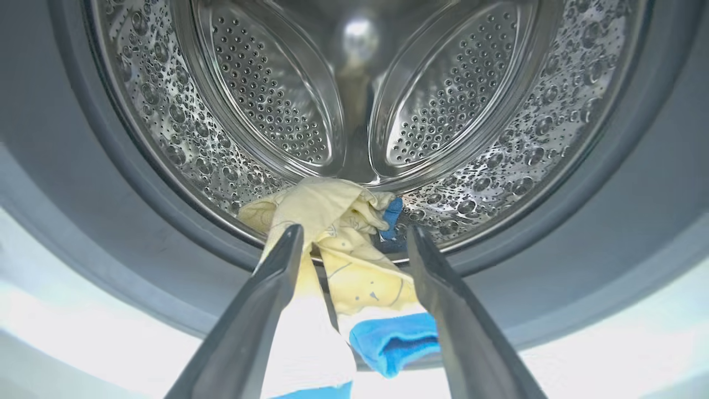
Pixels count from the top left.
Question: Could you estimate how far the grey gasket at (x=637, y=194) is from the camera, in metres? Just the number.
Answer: 0.108

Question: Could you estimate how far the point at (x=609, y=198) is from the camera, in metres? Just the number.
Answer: 0.121

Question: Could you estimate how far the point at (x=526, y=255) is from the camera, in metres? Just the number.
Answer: 0.162

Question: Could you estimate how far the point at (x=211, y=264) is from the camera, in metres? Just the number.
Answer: 0.217

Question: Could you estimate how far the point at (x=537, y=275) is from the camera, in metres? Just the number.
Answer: 0.151

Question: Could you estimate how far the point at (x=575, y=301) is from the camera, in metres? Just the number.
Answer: 0.130

